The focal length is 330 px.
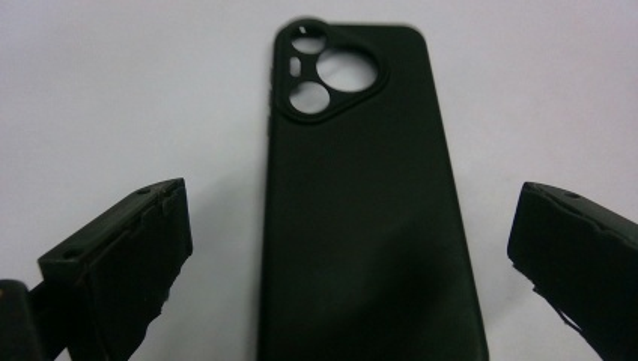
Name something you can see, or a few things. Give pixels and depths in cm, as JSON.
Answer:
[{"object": "phone case", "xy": [361, 209], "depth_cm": 12.4}]

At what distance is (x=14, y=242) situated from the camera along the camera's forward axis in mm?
125

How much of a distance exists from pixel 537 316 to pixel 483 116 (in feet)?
0.29

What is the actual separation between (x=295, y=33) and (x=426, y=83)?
0.07 metres

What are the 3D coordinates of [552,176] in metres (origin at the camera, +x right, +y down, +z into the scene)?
(0.103, -0.002, 0.143)

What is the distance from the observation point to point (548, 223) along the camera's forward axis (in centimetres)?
7.8

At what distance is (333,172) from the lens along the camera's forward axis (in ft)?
0.42

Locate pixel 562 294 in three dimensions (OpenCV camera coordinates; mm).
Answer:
(57, 26, 76)

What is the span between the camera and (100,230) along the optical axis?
0.06 m

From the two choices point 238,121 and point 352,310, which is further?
point 238,121

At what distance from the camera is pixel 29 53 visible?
0.533ft

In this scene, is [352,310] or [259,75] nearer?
[352,310]

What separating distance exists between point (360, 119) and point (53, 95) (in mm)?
144

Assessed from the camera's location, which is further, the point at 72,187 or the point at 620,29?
the point at 620,29

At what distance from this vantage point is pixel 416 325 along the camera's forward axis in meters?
0.11

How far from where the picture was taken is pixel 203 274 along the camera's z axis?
122 mm

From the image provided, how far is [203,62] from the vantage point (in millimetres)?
163

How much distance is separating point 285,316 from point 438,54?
0.15 metres
